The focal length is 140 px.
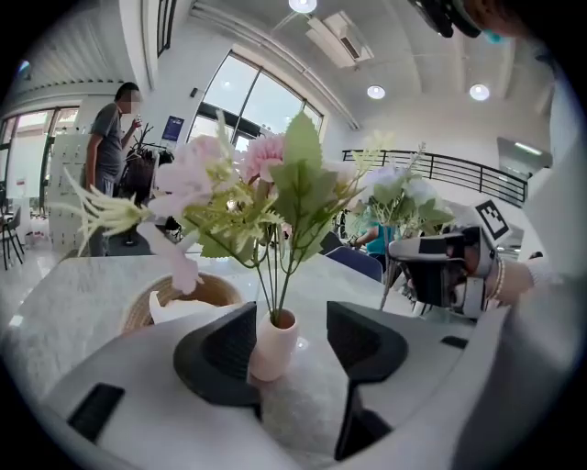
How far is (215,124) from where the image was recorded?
7.487 feet

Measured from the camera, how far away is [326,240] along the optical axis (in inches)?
62.76

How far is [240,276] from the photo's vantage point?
424 mm

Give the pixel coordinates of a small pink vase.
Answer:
[272, 345]

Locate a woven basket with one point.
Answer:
(178,295)

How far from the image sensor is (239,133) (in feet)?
8.84

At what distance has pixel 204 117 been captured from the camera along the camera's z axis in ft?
6.82
